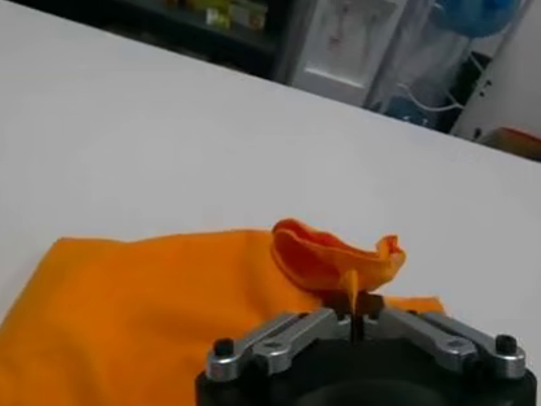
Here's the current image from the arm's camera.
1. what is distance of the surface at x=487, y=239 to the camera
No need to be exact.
18 inches.
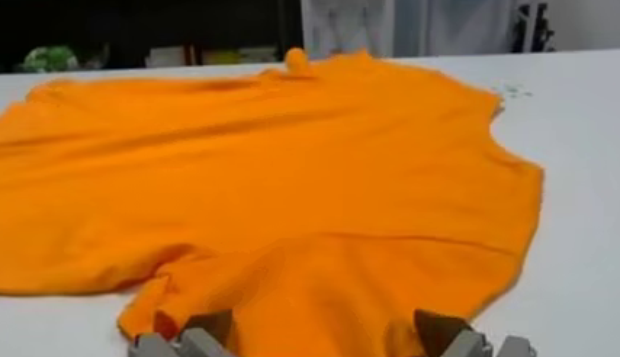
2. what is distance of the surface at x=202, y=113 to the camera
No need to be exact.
19 inches.
